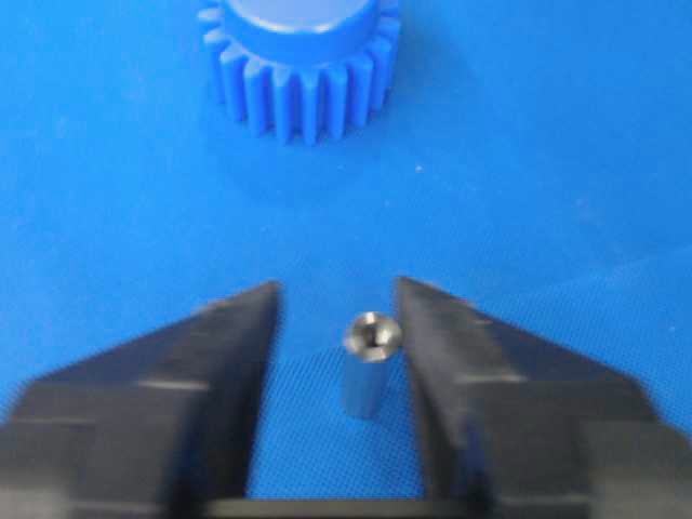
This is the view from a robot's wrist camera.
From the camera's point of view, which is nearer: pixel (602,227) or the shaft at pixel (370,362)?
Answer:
shaft at pixel (370,362)
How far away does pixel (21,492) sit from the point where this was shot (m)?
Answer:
0.078
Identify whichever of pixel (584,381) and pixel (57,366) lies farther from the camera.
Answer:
pixel (57,366)
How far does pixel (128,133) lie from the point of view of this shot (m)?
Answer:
0.235
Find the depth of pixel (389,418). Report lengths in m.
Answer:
0.194
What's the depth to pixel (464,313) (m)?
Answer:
0.124
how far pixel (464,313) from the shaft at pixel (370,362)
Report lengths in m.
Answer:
0.034
